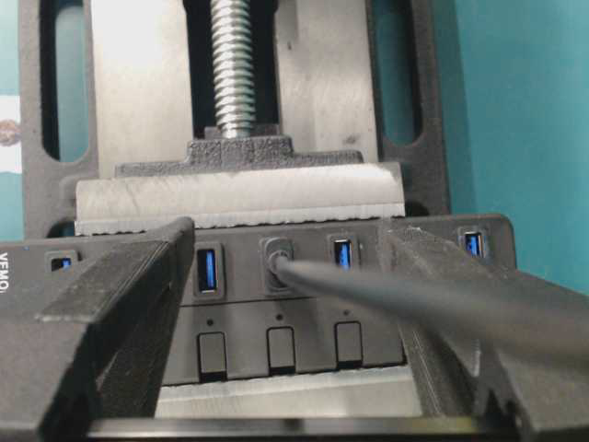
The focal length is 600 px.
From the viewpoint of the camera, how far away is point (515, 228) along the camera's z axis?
9.67 inches

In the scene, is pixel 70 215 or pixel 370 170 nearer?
pixel 370 170

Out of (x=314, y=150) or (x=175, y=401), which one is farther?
(x=314, y=150)

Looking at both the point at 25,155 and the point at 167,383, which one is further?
the point at 25,155

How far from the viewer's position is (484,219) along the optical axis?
0.618 feet

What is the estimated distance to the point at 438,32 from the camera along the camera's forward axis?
9.80 inches

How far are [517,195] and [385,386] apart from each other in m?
0.11

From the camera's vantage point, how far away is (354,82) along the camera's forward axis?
21.4cm

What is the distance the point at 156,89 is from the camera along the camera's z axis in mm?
209

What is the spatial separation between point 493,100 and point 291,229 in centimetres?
12.0

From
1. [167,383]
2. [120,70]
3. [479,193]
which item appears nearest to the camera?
[167,383]

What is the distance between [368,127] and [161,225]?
82 mm

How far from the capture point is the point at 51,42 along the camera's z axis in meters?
0.23

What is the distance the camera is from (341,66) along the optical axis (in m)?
0.21

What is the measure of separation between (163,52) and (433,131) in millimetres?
106

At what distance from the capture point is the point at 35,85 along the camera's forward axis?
0.23m

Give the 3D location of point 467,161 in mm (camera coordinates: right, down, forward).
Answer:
(73, -28, 246)

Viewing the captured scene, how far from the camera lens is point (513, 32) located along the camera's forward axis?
9.89 inches

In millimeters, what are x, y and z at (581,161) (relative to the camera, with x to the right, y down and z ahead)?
(122, -28, 250)

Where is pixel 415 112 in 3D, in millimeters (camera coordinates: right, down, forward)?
(51, -47, 244)

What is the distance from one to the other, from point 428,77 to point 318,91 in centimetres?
5.2

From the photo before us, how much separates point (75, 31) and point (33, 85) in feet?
0.10

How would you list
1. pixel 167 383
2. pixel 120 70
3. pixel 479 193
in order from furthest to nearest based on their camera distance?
pixel 479 193 → pixel 120 70 → pixel 167 383
